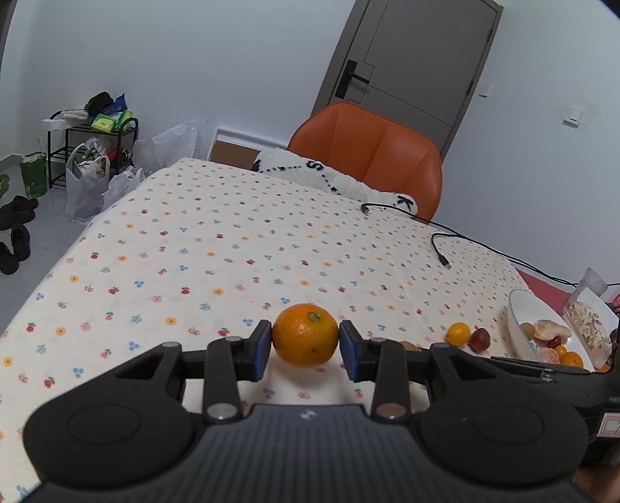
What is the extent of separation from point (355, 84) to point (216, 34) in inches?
33.30

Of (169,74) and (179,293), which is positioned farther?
(169,74)

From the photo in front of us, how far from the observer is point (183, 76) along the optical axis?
4.227 feet

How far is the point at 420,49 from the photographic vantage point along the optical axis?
49.64 inches

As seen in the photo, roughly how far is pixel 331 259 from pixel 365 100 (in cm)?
148.8

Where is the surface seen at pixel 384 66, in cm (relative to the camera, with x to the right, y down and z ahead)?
(44.0, -109.2, 133.0)

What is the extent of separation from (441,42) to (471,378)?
1912 millimetres

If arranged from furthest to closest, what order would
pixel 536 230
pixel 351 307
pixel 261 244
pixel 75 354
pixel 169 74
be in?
pixel 169 74
pixel 536 230
pixel 261 244
pixel 351 307
pixel 75 354

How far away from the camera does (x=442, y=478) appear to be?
0.122ft

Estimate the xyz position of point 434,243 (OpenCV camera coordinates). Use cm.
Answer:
(22.5, -2.6, 47.5)

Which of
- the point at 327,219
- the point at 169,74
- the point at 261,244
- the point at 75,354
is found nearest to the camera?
the point at 75,354

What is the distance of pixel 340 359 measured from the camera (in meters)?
0.203

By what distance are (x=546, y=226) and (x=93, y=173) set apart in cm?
209.5

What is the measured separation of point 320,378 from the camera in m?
0.184

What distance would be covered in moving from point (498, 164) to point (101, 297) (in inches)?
62.56

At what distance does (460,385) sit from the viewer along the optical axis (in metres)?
0.065

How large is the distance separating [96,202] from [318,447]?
1.678 meters

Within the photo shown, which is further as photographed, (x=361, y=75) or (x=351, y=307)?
(x=361, y=75)

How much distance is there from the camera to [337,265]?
308 mm

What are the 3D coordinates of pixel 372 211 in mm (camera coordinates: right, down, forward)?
(114, -82, 491)

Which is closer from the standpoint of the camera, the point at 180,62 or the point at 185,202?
the point at 185,202

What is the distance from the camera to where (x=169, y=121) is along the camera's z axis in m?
1.432

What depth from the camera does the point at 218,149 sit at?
147.6 cm
